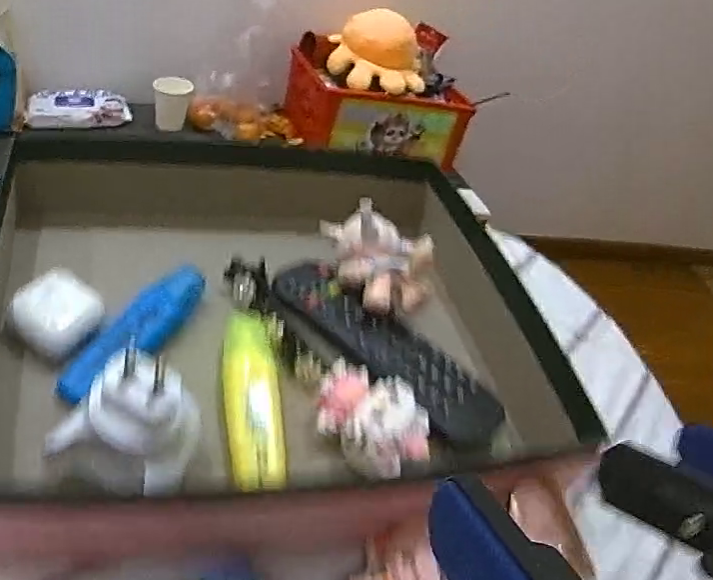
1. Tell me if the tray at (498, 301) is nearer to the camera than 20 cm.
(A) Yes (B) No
B
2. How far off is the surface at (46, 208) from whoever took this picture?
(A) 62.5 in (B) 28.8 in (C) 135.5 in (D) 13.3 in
D
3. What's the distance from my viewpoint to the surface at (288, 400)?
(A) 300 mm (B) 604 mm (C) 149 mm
A
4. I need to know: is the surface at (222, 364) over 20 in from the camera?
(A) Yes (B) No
B
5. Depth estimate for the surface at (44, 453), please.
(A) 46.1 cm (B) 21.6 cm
B
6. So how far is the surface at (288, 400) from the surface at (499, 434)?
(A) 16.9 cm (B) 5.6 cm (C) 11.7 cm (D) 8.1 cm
C
